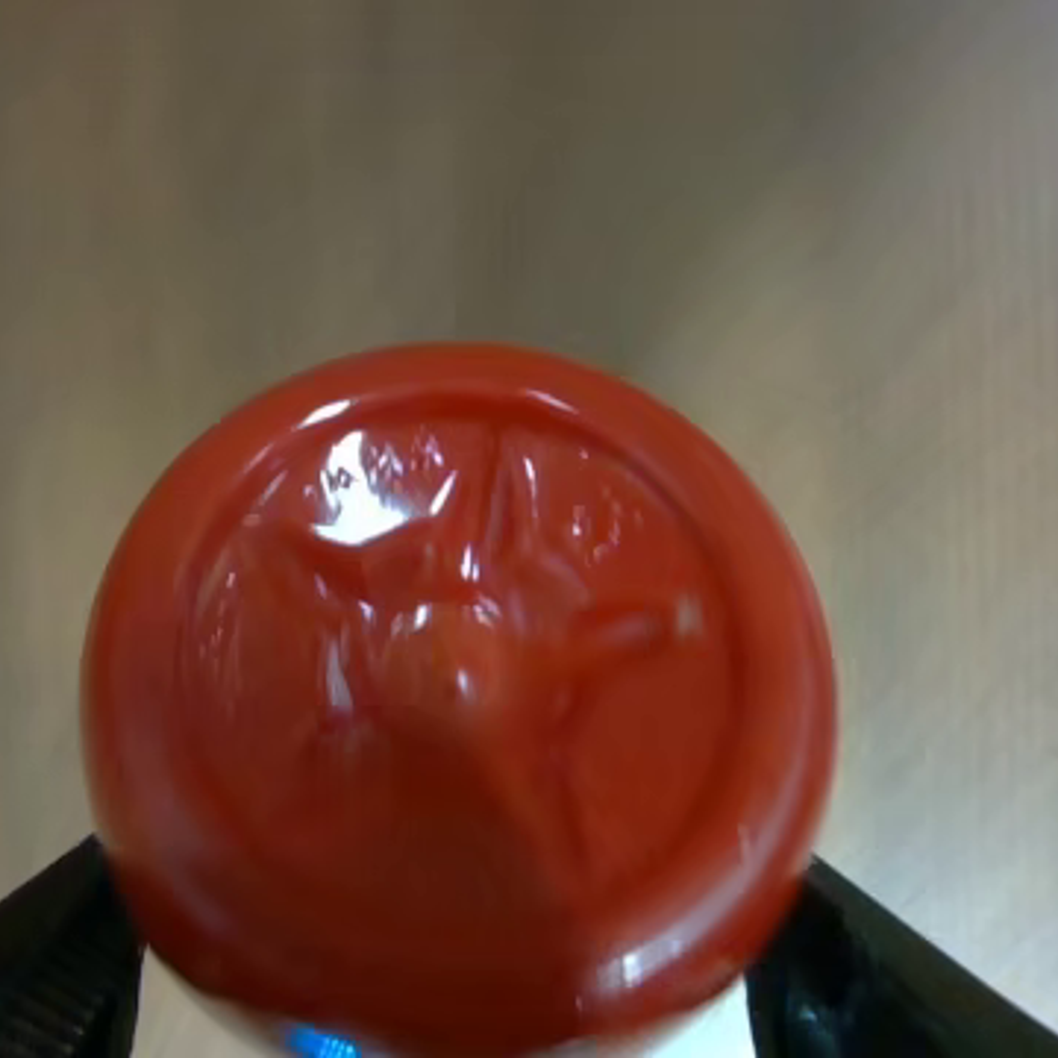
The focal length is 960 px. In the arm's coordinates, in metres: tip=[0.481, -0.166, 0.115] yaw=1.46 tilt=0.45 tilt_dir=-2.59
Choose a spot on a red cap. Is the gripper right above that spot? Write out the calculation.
Red cap: pixel (456, 692)
Where the gripper would land: (444, 876)
Error right in the picture ~ 0.006 m
Error up in the picture ~ 0.024 m
Picture right, in the arm's axes = (cos(yaw), sin(yaw)) = (cos(1.46), sin(1.46)) = (0.111, 0.994)
Picture up, in the arm's axes = (-sin(yaw), cos(yaw)) = (-0.994, 0.111)
Move = error right * picture right + error up * picture up = 0.006 * (0.111, 0.994) + 0.024 * (-0.994, 0.111) = (-0.023, 0.009) m
Goal = tip + move = (0.481, -0.166) + (-0.023, 0.009) = (0.458, -0.157) m
Length of the move = sqrt((-0.023)**2 + 0.009**2) = 0.025 m
Lined up (within 0.02 m)? 0.025 >= 0.02, so no
